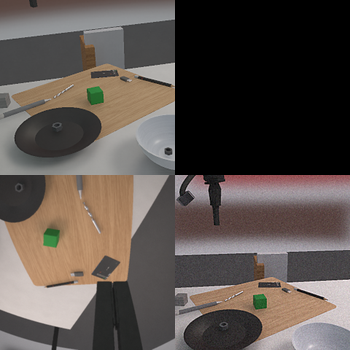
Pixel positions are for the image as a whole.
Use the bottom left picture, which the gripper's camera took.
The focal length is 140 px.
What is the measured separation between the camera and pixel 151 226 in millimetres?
1155

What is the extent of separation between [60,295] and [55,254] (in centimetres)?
20.0

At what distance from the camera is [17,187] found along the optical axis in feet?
0.818

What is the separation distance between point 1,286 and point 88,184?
0.514 metres

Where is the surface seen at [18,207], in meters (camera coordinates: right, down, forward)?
(-0.169, -0.132, 0.283)

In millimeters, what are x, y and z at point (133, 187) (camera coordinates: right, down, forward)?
(99, -165, 253)

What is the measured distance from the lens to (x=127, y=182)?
247 mm

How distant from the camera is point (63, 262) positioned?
0.396 m

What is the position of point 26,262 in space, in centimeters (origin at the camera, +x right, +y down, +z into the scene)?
(-19.4, -0.1, 40.2)

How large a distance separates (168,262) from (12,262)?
5.221 feet

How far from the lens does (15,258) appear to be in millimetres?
395

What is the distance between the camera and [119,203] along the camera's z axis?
0.280 meters

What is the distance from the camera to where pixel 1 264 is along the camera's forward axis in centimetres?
41.6

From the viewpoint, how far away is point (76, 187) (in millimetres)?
261

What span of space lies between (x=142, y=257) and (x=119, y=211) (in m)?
1.229

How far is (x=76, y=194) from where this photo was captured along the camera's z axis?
27.1cm
